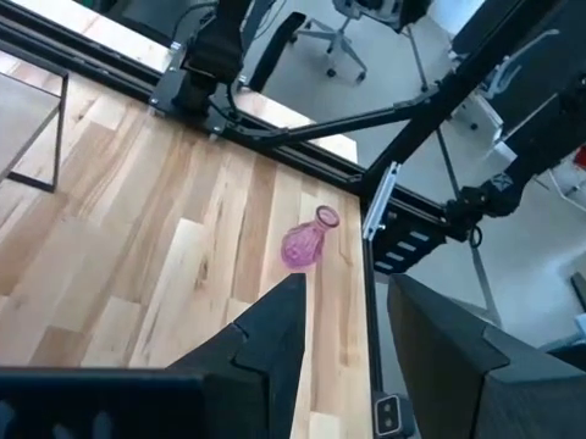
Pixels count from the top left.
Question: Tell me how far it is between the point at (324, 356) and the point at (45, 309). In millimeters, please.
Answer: 338

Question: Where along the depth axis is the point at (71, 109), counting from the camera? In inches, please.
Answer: 23.6

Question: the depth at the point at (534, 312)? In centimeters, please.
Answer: 249.2

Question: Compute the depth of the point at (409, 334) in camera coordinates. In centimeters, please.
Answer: 8.7

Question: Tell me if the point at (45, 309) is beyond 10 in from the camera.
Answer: yes

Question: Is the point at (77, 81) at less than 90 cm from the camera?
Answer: yes

